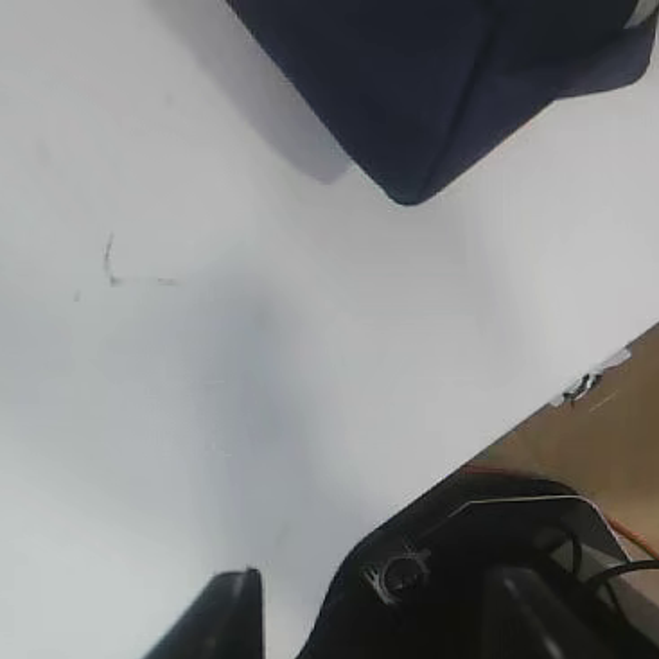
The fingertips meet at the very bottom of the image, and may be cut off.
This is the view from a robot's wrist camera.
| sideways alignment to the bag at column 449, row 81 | Right by 2.6 cm. |
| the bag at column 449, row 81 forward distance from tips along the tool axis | 21.1 cm. |
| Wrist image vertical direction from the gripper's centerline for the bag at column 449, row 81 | Up. |
